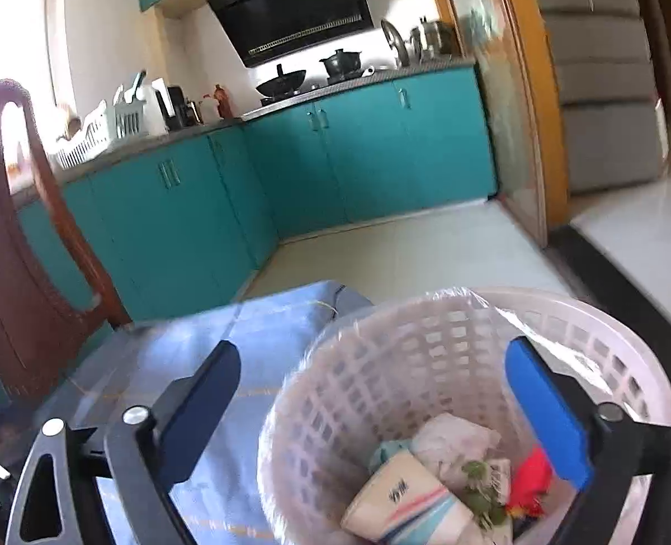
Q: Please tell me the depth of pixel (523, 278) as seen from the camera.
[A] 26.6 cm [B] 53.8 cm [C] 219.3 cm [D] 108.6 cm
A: D
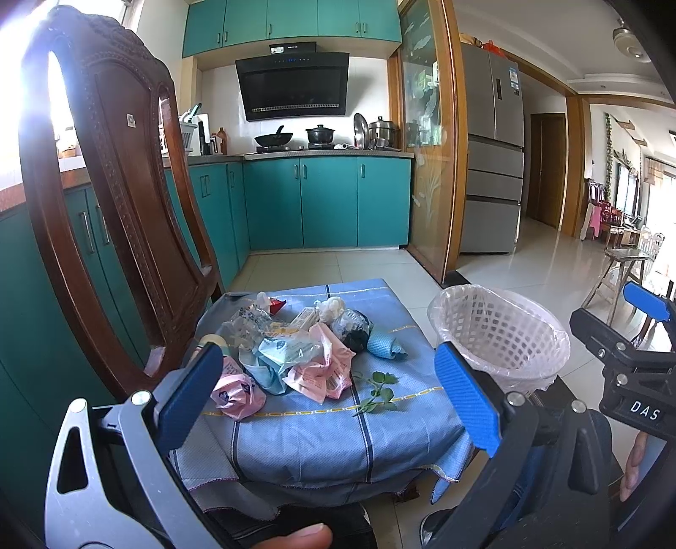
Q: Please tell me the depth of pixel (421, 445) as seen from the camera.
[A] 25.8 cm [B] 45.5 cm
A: A
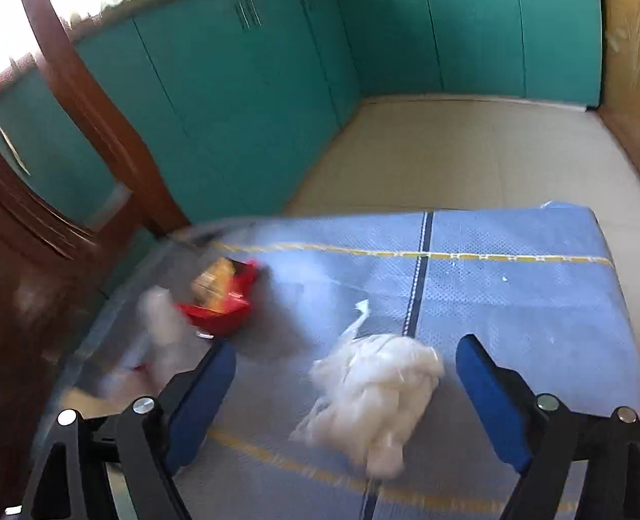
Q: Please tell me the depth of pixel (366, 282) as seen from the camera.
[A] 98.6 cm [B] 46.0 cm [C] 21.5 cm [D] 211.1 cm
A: C
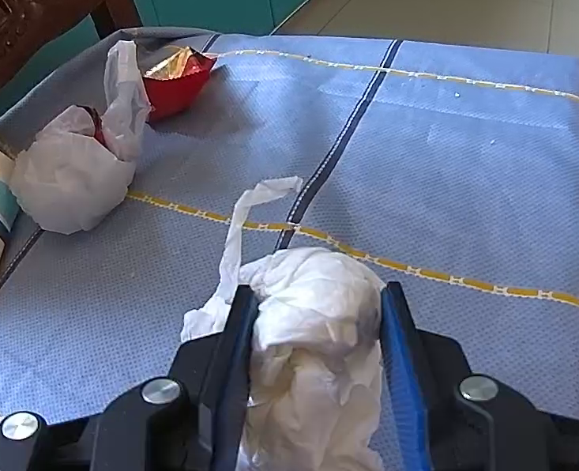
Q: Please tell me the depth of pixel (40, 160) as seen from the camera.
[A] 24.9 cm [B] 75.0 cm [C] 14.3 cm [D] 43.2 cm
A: A
